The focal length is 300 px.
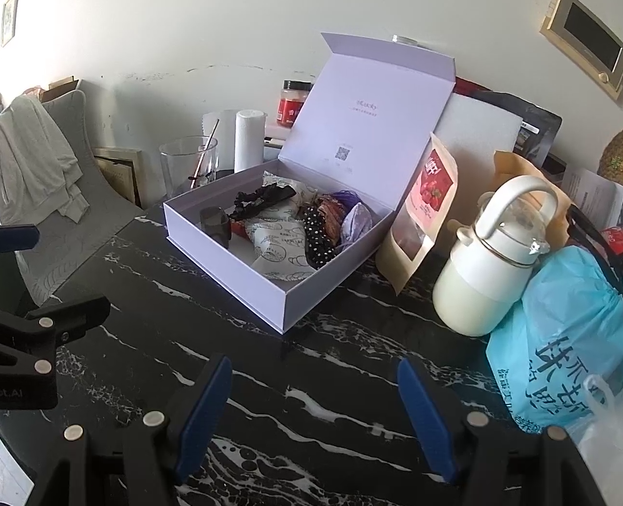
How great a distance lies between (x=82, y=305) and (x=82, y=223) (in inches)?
35.41

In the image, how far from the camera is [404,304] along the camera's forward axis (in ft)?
1.140

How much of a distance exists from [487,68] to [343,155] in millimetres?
384

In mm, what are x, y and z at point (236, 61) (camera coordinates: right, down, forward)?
(-183, -479, 609)

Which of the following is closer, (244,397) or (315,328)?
(244,397)

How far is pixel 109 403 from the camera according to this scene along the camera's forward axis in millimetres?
201

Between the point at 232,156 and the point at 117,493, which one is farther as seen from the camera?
the point at 232,156

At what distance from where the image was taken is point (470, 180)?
1.150ft

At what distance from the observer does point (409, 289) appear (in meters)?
0.370

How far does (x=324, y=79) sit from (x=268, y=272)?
35.2cm

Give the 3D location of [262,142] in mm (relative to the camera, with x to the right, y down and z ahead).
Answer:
(-87, -196, 497)

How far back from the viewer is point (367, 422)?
0.753ft

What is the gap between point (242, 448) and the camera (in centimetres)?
19.8

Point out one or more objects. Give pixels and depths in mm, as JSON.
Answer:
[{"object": "box", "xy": [229, 260], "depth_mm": 295}]

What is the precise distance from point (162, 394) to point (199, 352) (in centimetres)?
5.7

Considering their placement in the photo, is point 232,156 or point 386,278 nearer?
point 386,278

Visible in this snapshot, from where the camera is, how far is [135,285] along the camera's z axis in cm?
31.4

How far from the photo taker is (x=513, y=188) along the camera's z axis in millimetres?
217
